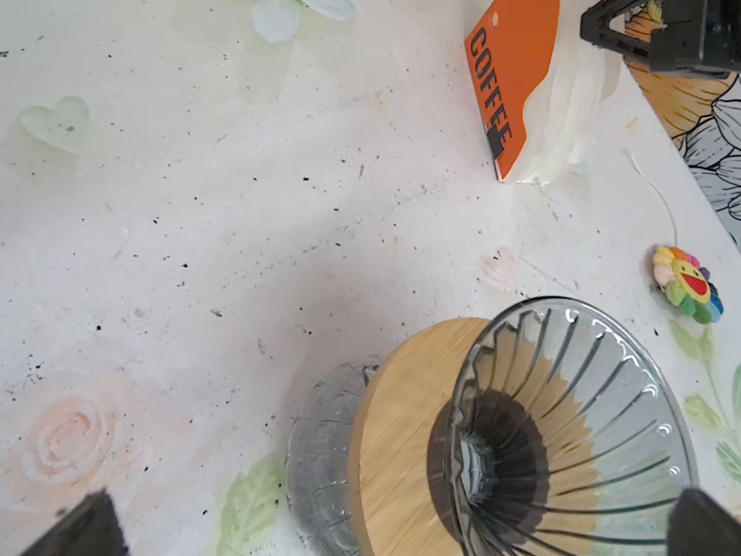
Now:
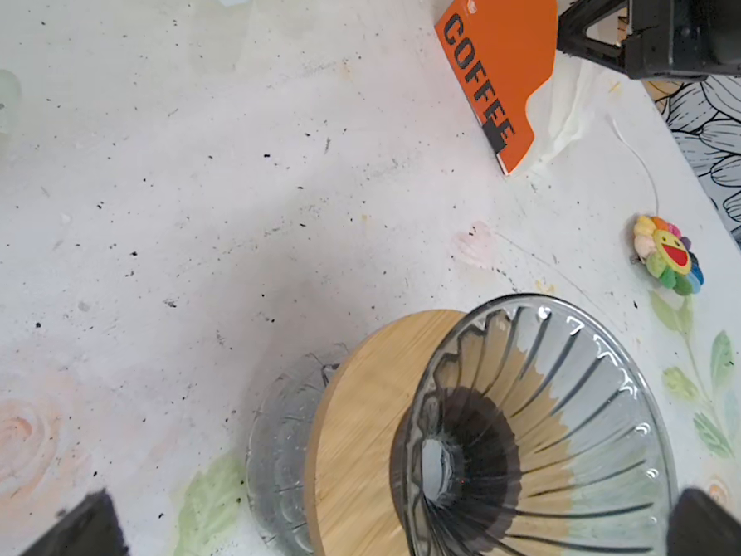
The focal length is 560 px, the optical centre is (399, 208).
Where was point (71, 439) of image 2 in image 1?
[126, 435]
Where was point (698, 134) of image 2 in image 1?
[715, 169]
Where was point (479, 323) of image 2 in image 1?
[512, 321]
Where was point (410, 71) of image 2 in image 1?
[438, 105]
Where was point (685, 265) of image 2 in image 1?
[705, 295]
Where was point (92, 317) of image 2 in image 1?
[147, 322]
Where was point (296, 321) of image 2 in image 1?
[332, 334]
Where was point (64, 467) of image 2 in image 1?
[118, 461]
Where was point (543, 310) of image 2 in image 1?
[571, 313]
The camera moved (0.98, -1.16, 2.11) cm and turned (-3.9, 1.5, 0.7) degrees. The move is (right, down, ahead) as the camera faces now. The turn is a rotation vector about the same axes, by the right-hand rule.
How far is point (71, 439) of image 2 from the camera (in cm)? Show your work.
In image 1: (126, 435)
Lens distortion: small, but non-square pixels can throw off triangulation
Depth by eye: about 25.6 cm
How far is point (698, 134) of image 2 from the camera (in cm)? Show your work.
In image 1: (715, 169)
Lens distortion: small
Without the rotation = (715, 169) rotated by (3.9, -1.5, -0.7) degrees = (697, 128)
Disparity in y = 128 - 134 = -6 px, too small to triangulate
Depth by eye: about 61.7 cm
